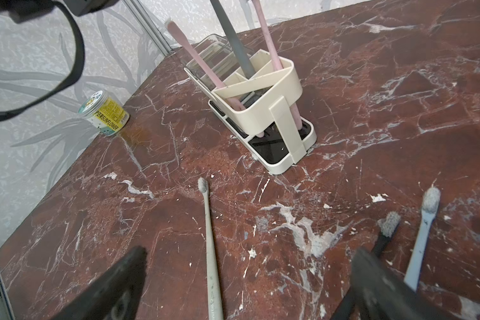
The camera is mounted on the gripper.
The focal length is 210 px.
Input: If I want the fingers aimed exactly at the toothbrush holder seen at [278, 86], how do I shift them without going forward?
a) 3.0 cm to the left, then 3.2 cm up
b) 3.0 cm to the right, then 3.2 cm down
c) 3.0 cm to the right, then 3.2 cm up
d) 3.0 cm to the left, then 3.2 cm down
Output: c) 3.0 cm to the right, then 3.2 cm up
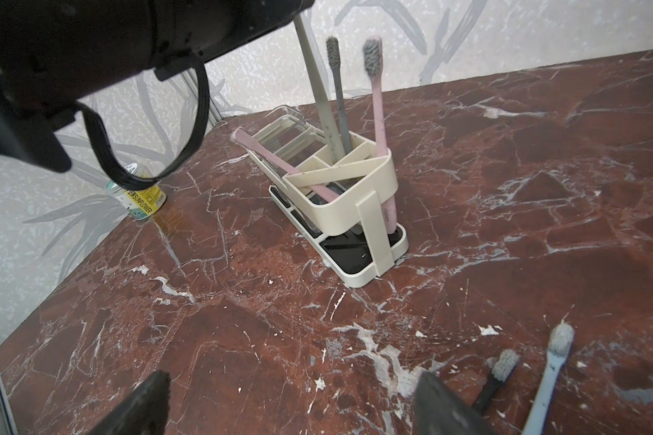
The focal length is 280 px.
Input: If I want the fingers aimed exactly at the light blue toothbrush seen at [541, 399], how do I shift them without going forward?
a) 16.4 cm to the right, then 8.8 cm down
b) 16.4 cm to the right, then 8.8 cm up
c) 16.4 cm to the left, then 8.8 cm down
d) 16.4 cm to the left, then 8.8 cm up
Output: a) 16.4 cm to the right, then 8.8 cm down
